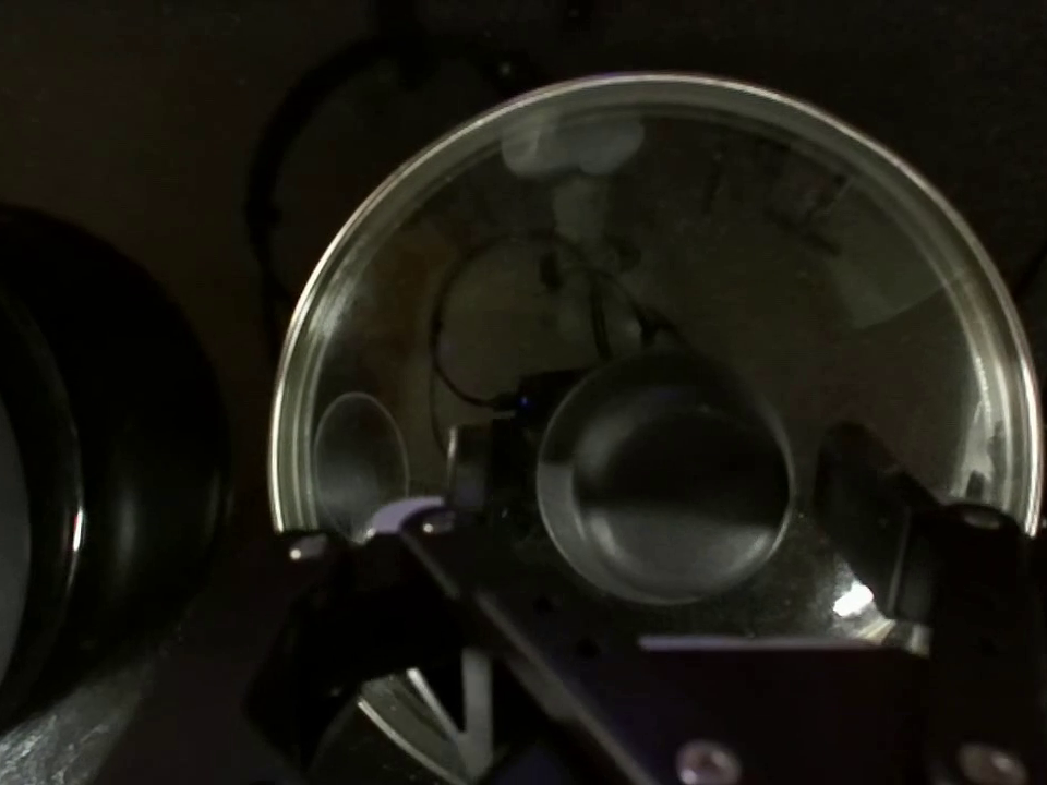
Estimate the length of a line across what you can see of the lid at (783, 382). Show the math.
Real span ~ 18.1 cm
Endpoints: (326, 254), (1040, 454)
Span in the image = sqrt((1040 - 326)**2 + (454 - 254)**2) = 741 px
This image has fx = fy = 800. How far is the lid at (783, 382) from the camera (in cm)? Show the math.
Distance from the camera = focal length * real span / span in the image = 800 * 18.1 / 741 = 19.5 cm
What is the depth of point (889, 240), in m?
0.201
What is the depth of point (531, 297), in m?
0.206
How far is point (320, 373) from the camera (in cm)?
20.4
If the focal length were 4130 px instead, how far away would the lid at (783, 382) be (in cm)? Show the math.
Distance from the camera = focal length * real span / span in the image = 4130 * 18.1 / 741 = 100.9 cm
